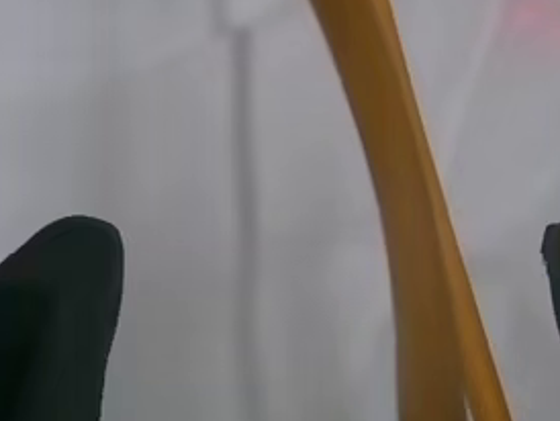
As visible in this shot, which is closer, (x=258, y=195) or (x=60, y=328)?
(x=60, y=328)

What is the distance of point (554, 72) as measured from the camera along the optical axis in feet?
0.805

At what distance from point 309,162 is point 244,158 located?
1.9 centimetres

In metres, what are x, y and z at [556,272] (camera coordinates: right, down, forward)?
(0.033, 0.007, 0.098)

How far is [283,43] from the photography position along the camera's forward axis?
0.842 feet

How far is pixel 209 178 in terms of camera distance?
23.7cm

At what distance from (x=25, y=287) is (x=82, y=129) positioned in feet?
0.583

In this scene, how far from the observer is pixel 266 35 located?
25.9 centimetres

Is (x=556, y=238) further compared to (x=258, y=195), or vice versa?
(x=258, y=195)

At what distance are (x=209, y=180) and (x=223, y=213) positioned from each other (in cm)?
1.2

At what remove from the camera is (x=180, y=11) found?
0.267 metres

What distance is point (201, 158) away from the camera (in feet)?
0.788

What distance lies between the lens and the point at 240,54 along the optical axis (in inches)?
10.09

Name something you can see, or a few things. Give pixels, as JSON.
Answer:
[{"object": "wire", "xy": [401, 201]}]

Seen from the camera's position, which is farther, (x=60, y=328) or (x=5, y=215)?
(x=5, y=215)

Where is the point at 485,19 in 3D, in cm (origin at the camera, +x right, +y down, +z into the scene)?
(6.5, -6.1, 25.7)

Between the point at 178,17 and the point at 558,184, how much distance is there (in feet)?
0.431

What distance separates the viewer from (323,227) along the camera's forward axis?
22.7 cm
